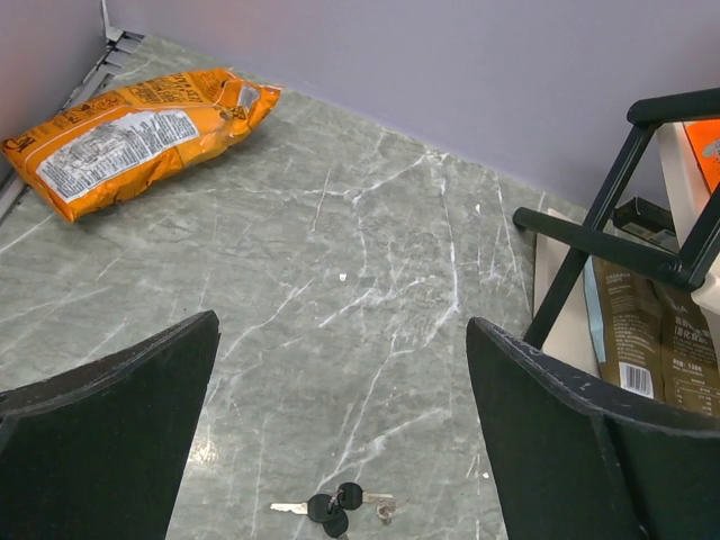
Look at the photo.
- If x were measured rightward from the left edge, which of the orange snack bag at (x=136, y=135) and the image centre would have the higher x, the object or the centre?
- The centre
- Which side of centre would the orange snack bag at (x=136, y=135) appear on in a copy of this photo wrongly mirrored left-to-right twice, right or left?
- Left
